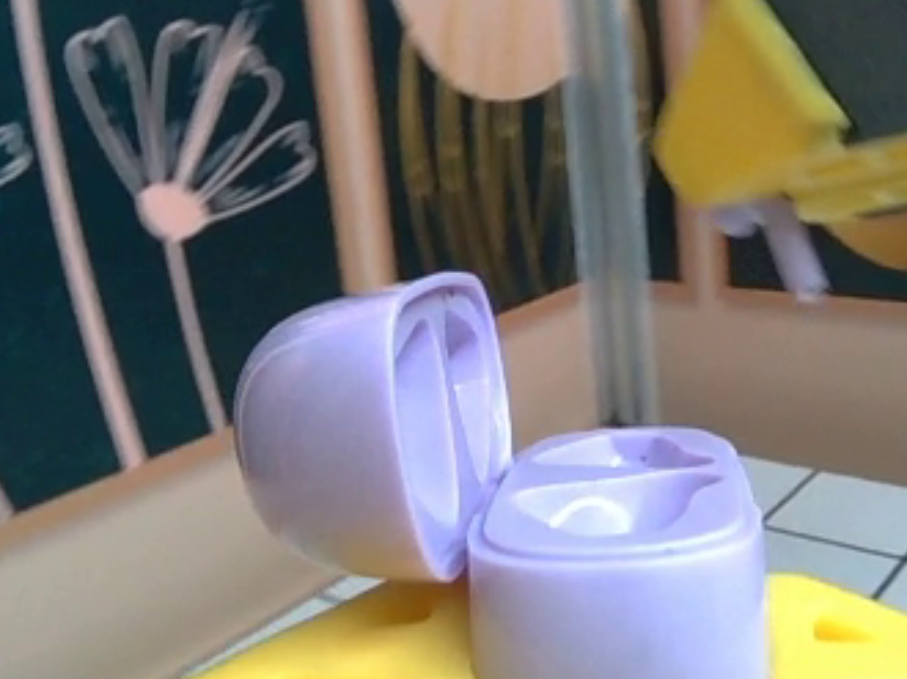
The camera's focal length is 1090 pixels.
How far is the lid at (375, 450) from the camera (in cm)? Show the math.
Actual size: about 1.9 cm
Endpoints: (353, 298), (395, 578)
Apparent size = sqrt((395 - 353)^2 + (578 - 298)^2) = 283 px
Depth = focal length * actual size / apparent size = 1090 * 1.9 / 283 = 7.3 cm
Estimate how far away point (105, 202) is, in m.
0.58
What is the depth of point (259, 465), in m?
0.07
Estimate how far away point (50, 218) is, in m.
0.56
